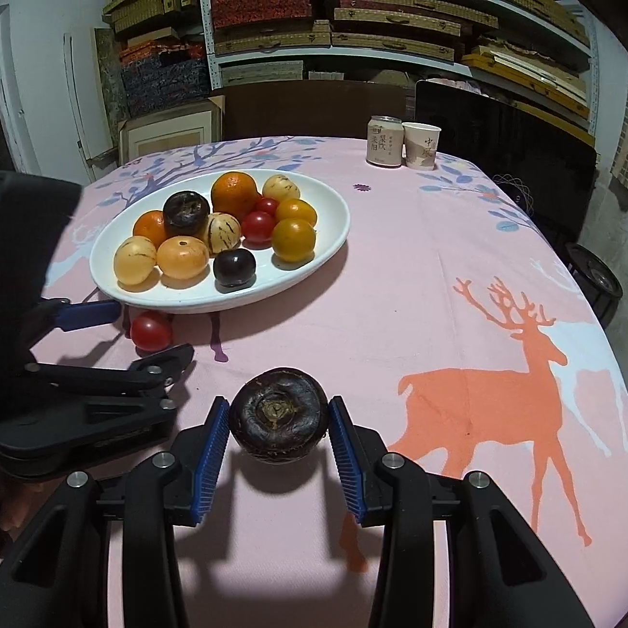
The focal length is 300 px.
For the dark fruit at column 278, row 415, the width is 4.1 centimeters.
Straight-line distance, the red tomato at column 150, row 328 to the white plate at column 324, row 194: 22.3 centimeters.
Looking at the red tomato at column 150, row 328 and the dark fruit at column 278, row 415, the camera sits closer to the dark fruit.
